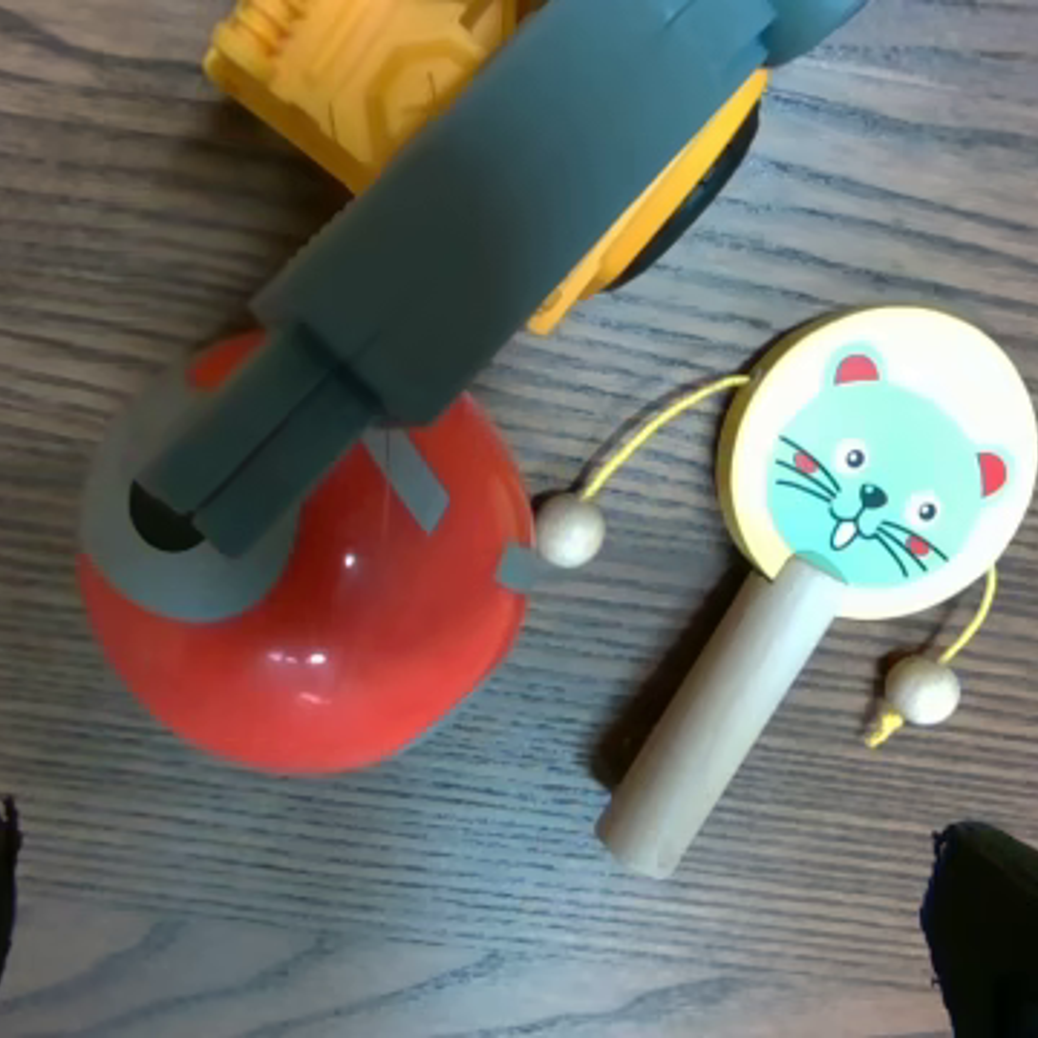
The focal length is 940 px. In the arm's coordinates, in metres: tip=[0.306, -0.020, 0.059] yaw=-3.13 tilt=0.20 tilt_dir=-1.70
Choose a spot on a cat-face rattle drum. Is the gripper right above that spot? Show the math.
Cat-face rattle drum: pixel (880, 431)
Spot straight below the gripper: (464, 615)
Error right in the image ≈ 0.064 m
Error up in the image ≈ 0.033 m
Image right, in the arm's axes = (cos(yaw), sin(yaw)) = (cos(-3.13), sin(-3.13)) = (-1.000, -0.012)
Image up, in the arm's axes = (-sin(yaw), cos(yaw)) = (0.012, -1.000)
Move = error right × image right + error up × image up = 0.064 × (-1.000, -0.012) + 0.033 × (0.012, -1.000) = (-0.064, -0.034) m
New position = tip + move = (0.306, -0.020) + (-0.064, -0.034) = (0.242, -0.054) m
Distance to move = √((-0.064)² + (-0.034)²) = 0.072 m
Lined up (within 0.02 m)? 0.072 ≥ 0.02, so no
